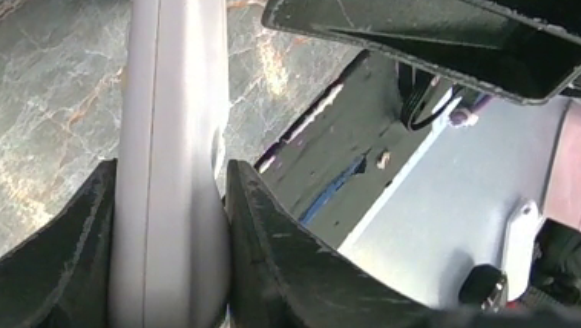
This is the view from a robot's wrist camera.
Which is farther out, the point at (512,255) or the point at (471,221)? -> the point at (512,255)
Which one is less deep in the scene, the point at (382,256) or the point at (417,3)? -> the point at (417,3)
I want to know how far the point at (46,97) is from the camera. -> Depth: 189 mm.
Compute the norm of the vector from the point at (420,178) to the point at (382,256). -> Roughly 61 mm.
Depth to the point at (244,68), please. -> Estimated at 265 mm.
